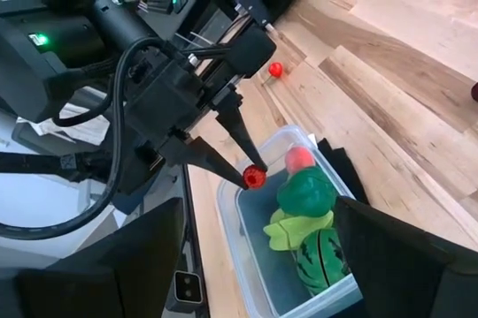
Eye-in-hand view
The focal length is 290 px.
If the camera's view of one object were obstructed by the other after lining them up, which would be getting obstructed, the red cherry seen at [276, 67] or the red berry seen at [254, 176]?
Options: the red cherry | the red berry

the red cherry

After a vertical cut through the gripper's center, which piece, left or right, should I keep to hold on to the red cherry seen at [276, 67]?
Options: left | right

right

